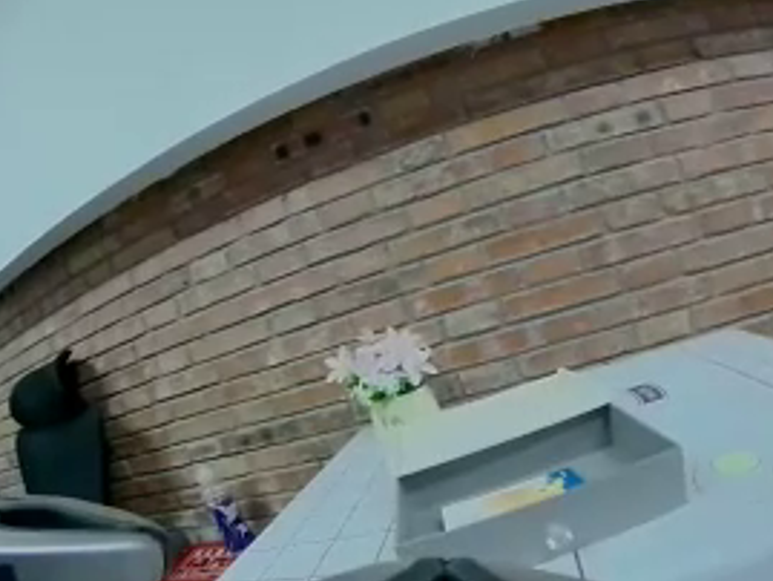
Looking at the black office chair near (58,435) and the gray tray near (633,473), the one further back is the black office chair.
